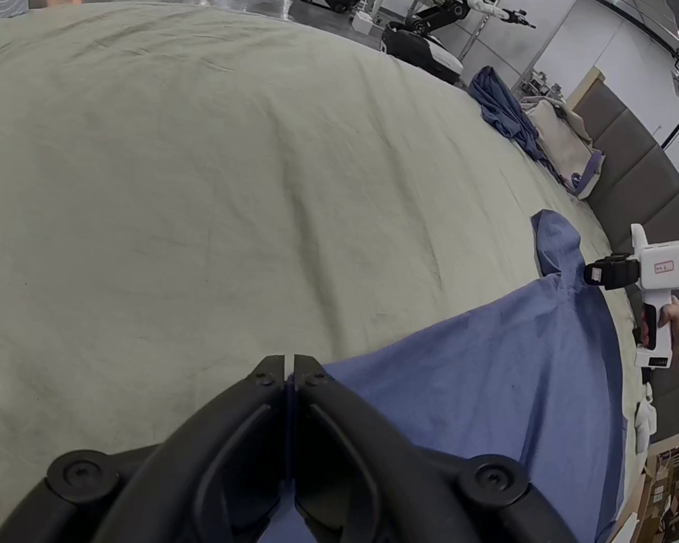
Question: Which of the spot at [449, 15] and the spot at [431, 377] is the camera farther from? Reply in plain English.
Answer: For the spot at [449, 15] versus the spot at [431, 377], the deeper object is the spot at [449, 15].

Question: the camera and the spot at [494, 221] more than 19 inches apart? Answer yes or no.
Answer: No.

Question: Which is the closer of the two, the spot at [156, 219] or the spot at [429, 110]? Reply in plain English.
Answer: Of the spot at [429, 110] and the spot at [156, 219], the one nearer the lens is the spot at [156, 219].

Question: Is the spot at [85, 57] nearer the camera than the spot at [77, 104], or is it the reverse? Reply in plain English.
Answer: In the depth comparison of the spot at [85, 57] and the spot at [77, 104], the closer one is the spot at [77, 104].

